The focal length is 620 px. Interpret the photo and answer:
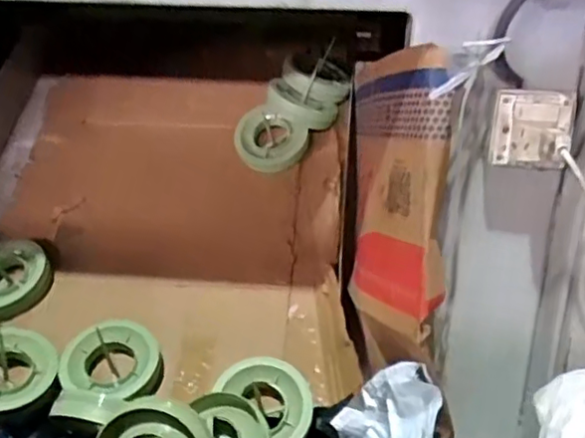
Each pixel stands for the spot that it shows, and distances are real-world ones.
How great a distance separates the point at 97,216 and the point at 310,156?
38.6 cm

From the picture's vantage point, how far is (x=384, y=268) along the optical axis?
78.3 cm

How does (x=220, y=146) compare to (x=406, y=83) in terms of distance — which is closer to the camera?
(x=406, y=83)

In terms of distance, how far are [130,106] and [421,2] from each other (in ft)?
2.088

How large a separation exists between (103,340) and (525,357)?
0.583 meters

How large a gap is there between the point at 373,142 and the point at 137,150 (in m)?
0.469

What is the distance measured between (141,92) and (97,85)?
0.086 m

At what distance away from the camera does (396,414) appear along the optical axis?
768 millimetres

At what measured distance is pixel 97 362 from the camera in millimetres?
852

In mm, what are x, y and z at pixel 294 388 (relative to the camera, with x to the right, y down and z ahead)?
(3, 226, 827)

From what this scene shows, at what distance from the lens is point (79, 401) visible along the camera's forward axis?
70.8 cm

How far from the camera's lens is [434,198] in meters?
0.685

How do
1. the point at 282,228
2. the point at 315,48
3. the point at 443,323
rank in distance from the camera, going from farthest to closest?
the point at 315,48
the point at 282,228
the point at 443,323

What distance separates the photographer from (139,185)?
3.607 feet

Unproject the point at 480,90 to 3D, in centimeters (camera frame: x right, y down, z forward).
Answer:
(21.5, -14.8, 71.8)

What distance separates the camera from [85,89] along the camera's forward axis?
117.1 cm

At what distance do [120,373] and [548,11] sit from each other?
719mm

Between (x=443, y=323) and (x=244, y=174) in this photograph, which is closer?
(x=443, y=323)

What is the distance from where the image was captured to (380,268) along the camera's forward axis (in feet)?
2.593

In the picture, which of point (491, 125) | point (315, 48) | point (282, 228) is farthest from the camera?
point (315, 48)

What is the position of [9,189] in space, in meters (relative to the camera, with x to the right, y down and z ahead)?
(-0.511, -0.053, 1.117)

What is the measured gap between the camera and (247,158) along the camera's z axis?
3.601ft

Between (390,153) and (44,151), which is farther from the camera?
(44,151)
